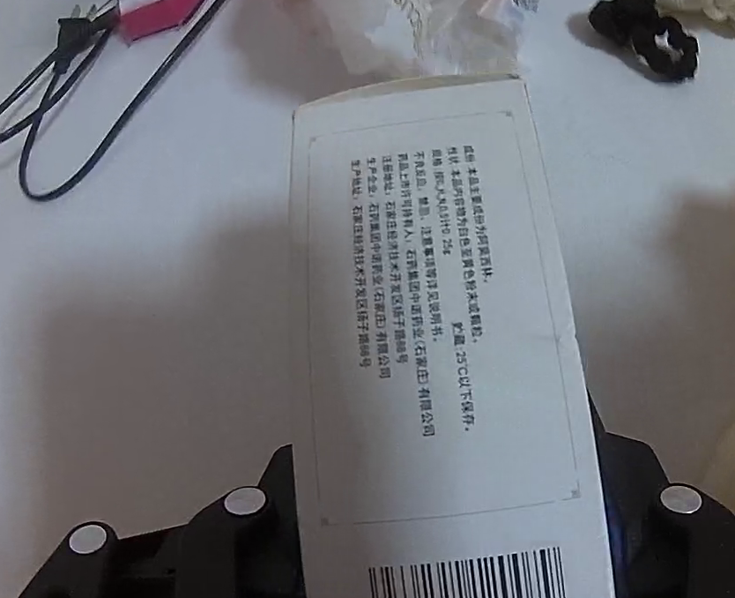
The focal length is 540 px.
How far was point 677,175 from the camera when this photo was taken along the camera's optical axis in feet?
0.570

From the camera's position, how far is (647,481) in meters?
0.076

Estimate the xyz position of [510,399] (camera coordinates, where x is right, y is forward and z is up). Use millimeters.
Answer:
(19, 70, -14)

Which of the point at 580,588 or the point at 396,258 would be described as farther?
the point at 396,258

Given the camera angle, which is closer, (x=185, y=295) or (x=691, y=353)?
(x=691, y=353)

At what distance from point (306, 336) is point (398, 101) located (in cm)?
4.3

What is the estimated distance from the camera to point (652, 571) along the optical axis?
6.2cm

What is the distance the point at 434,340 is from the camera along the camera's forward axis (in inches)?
2.93

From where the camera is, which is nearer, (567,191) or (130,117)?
(567,191)

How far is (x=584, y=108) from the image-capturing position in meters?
0.192

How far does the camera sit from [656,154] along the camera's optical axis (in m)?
0.178

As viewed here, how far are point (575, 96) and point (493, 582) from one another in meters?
0.190

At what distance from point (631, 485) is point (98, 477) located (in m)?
0.186

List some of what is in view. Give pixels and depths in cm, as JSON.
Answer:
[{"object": "box", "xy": [444, 372], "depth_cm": 7.3}]

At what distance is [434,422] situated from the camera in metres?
0.071

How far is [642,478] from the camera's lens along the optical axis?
3.01 inches

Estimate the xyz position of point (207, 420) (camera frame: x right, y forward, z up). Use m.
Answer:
(-0.057, 0.181, -0.042)
